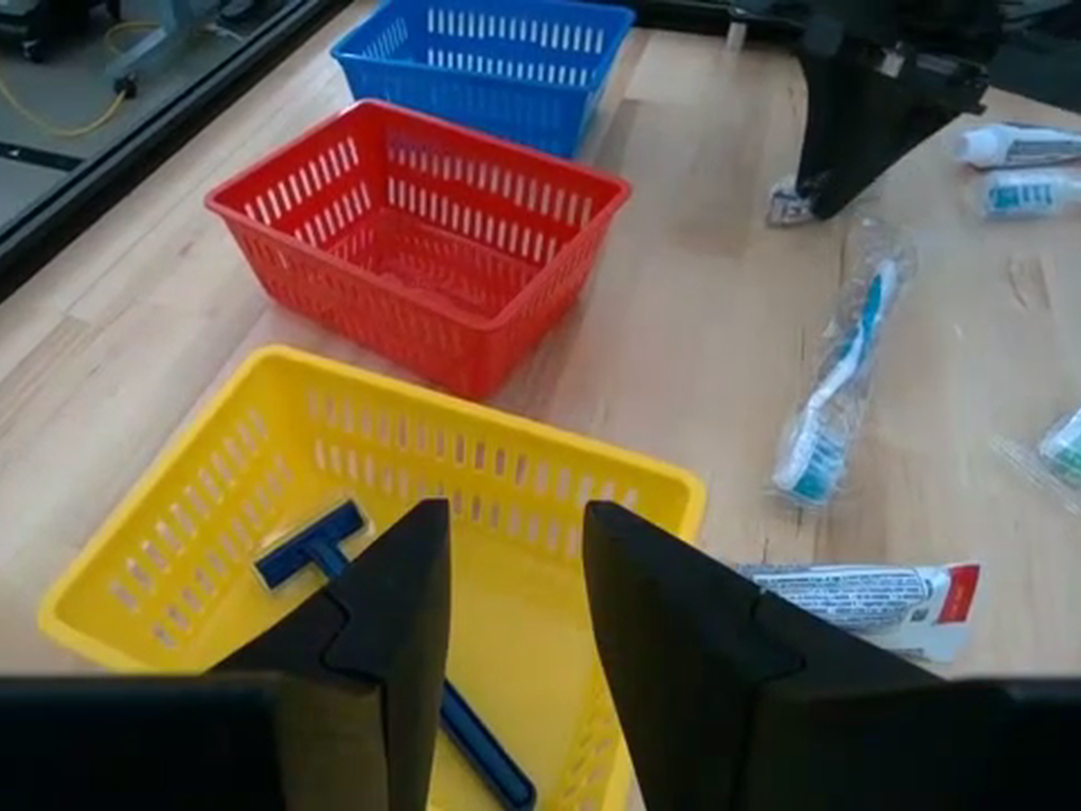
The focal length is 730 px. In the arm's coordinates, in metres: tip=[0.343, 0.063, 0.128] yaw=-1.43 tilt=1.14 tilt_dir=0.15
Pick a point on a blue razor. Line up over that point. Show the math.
Blue razor: at (316, 548)
Where the gripper would land: below the image
Offset right in the image: about -0.060 m
Offset up in the image: about 0.078 m
Image right, in the arm's axes = (cos(yaw), sin(yaw)) = (cos(-1.43), sin(-1.43)) = (0.140, -0.990)
Image up, in the arm's axes = (-sin(yaw), cos(yaw)) = (0.990, 0.140)
Move = offset right * image right + offset up * image up = -0.060 * (0.140, -0.990) + 0.078 * (0.990, 0.140) = (0.069, 0.070) m
Goal = tip + move = (0.343, 0.063) + (0.069, 0.070) = (0.412, 0.133) m
Length of the move = sqrt(0.069^2 + 0.070^2) = 0.098 m
Lined up before moving (within 0.02 m)? 0.098 >= 0.02, so no
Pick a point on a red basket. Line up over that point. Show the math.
Red basket: at (420, 228)
Where the gripper would land: below the image
Offset right in the image: about -0.031 m
Offset up in the image: about 0.274 m
Image right, in the arm's axes = (cos(yaw), sin(yaw)) = (cos(-1.43), sin(-1.43)) = (0.140, -0.990)
Image up, in the arm's axes = (-sin(yaw), cos(yaw)) = (0.990, 0.140)
Move = offset right * image right + offset up * image up = -0.031 * (0.140, -0.990) + 0.274 * (0.990, 0.140) = (0.267, 0.069) m
Goal = tip + move = (0.343, 0.063) + (0.267, 0.069) = (0.610, 0.132) m
Length of the move = sqrt(0.267^2 + 0.069^2) = 0.276 m
Lined up before moving (within 0.02 m)? 0.276 >= 0.02, so no
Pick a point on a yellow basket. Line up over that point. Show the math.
Yellow basket: at (316, 431)
Where the gripper would land: below the image
Offset right in the image: about -0.062 m
Offset up in the image: about 0.118 m
Image right, in the arm's axes = (cos(yaw), sin(yaw)) = (cos(-1.43), sin(-1.43)) = (0.140, -0.990)
Image up, in the arm's axes = (-sin(yaw), cos(yaw)) = (0.990, 0.140)
Move = offset right * image right + offset up * image up = -0.062 * (0.140, -0.990) + 0.118 * (0.990, 0.140) = (0.108, 0.078) m
Goal = tip + move = (0.343, 0.063) + (0.108, 0.078) = (0.451, 0.141) m
Length of the move = sqrt(0.108^2 + 0.078^2) = 0.133 m
Lined up before moving (within 0.02 m)? 0.133 >= 0.02, so no
